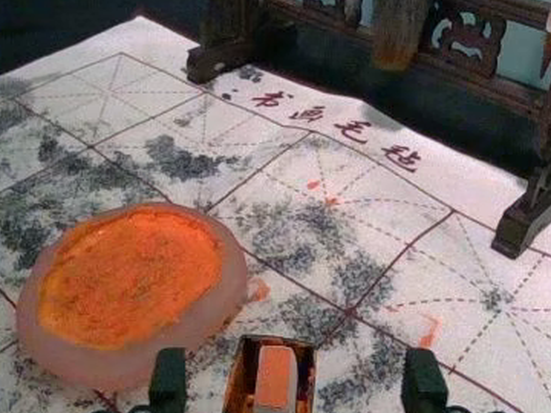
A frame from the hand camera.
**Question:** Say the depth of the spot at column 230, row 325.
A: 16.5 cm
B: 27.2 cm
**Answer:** B

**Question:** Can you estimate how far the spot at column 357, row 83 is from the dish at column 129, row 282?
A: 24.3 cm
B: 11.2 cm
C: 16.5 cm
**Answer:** A

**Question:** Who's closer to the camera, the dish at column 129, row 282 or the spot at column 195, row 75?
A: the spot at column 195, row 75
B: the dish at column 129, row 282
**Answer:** B

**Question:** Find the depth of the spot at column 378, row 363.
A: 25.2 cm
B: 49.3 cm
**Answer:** A

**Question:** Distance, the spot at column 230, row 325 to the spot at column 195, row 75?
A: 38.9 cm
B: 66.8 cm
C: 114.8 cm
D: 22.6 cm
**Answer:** D

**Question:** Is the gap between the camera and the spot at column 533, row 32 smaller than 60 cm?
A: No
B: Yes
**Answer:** B

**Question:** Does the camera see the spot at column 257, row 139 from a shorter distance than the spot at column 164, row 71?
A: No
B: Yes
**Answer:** B

